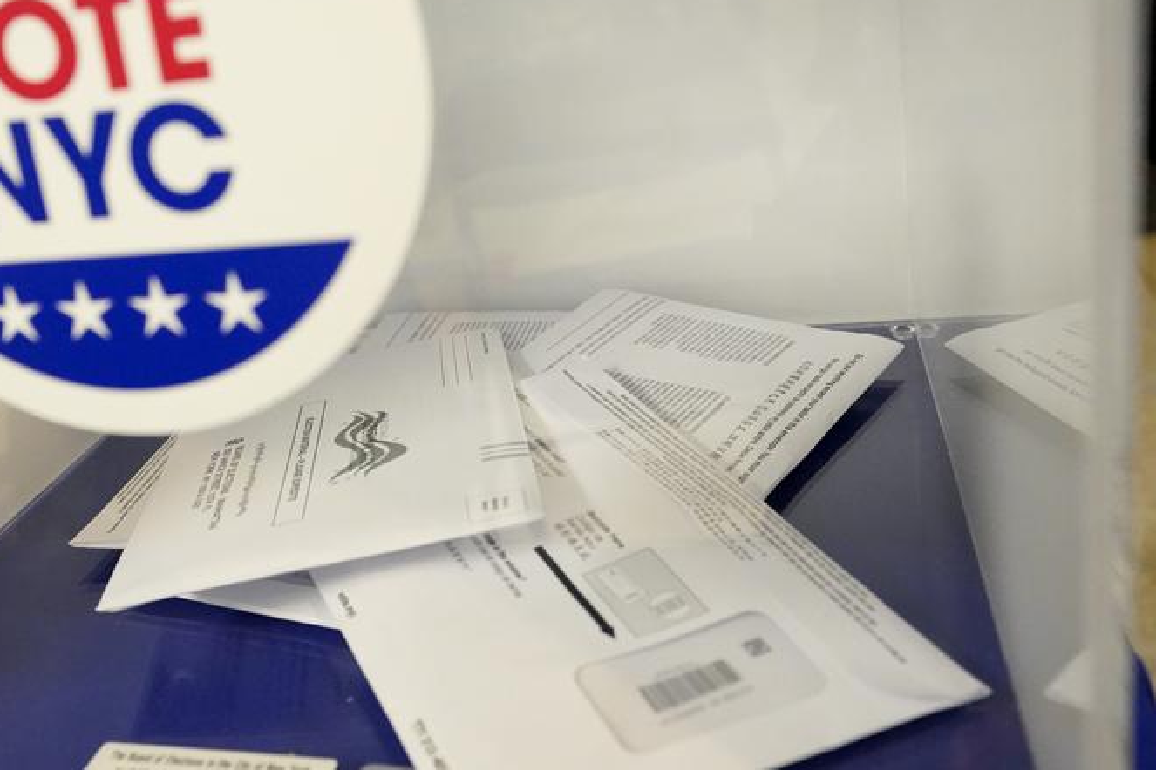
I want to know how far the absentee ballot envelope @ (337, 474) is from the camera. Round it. 76 cm
